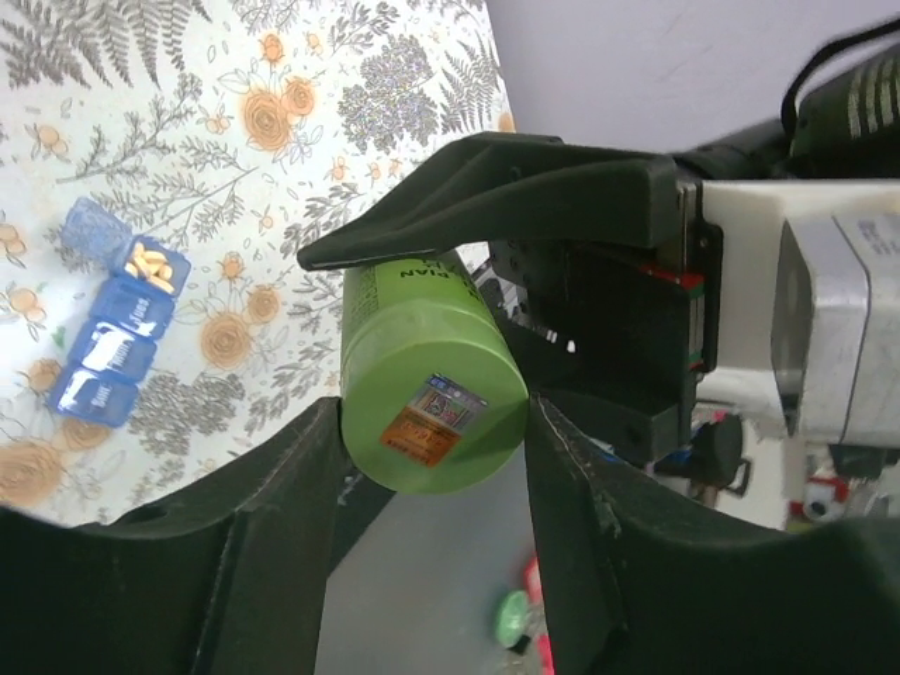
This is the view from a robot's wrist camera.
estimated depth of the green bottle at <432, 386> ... 0.136 m
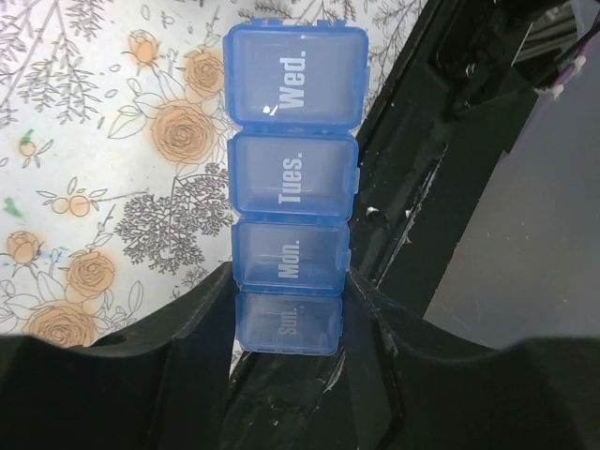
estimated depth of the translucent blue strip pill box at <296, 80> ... 0.103 m
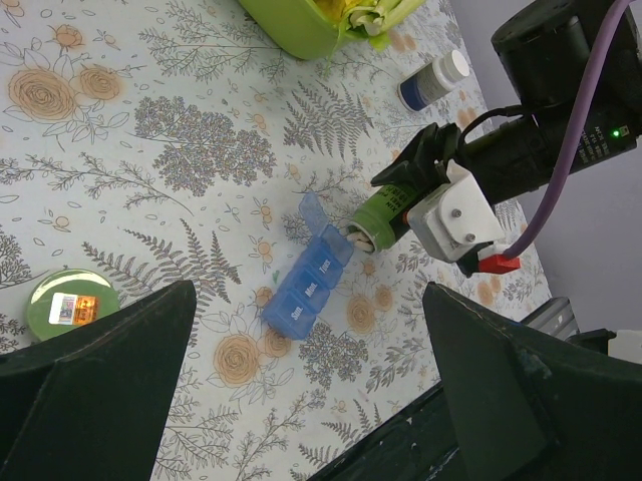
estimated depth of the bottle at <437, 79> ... 0.515 m
